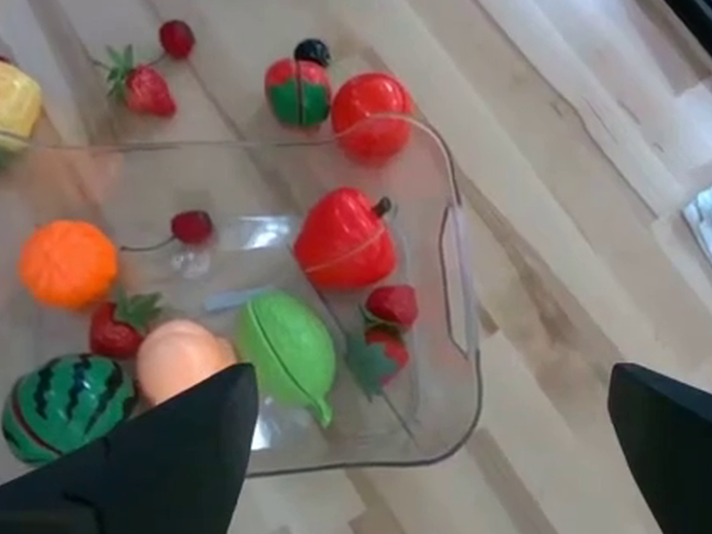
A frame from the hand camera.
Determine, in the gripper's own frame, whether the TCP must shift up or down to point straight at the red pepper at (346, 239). Down
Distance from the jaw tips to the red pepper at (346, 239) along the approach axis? Approx. 8.0 inches
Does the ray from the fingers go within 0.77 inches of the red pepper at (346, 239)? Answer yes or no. No
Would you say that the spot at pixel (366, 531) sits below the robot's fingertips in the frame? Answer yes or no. Yes
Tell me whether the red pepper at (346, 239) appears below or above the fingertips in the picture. Above
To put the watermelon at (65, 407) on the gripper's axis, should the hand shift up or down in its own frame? Down
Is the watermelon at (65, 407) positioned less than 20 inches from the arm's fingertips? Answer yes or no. Yes
